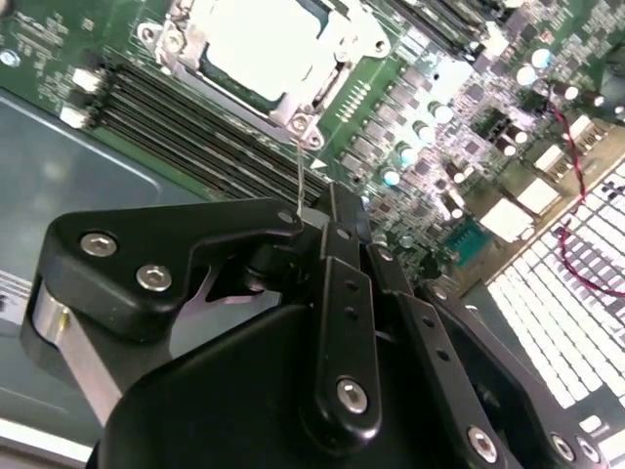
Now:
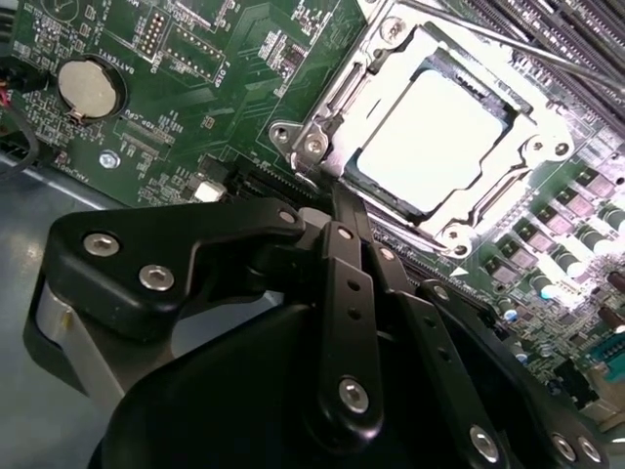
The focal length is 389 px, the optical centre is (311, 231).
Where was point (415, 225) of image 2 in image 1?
[268, 115]
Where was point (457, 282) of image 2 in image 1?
[318, 174]
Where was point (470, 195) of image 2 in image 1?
[308, 86]
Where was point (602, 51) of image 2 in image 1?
out of view
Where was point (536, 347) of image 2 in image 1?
[399, 239]
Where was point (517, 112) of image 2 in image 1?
[331, 10]
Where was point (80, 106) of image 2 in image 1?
out of view
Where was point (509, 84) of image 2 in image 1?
out of view
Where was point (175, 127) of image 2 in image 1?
[61, 29]
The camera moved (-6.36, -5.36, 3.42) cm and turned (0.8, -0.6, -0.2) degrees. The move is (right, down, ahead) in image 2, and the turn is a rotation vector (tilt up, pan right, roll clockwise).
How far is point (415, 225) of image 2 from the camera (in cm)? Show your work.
In image 1: (268, 115)
Lens distortion: small
Corrected for the turn = (268, 115) rotated by (-0.8, 0.6, 0.2) degrees = (273, 121)
Parallax in x = 273 − 415 = -142 px
Pixels from centre = 273 − 311 = -38 px
Depth = (focal length × move right − pixels from centre × move ahead) / parallax = (389 × (-6.36) − (-38) × 3.42) / (-142) = (-2474.04 − (-129.96)) / (-142) = -2344.08 / (-142) = 16.5 cm
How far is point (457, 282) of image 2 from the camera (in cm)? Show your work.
In image 1: (318, 174)
Lens distortion: small
Corrected for the turn = (318, 174) rotated by (-0.8, 0.6, 0.2) degrees = (322, 180)
Parallax in x = 322 − 457 = -135 px
Pixels from centre = 322 − 311 = 11 px
Depth = (focal length × move right − pixels from centre × move ahead) / parallax = (389 × (-6.36) − 11 × 3.42) / (-135) = (-2474.04 − 37.62) / (-135) = -2511.66 / (-135) = 18.6 cm
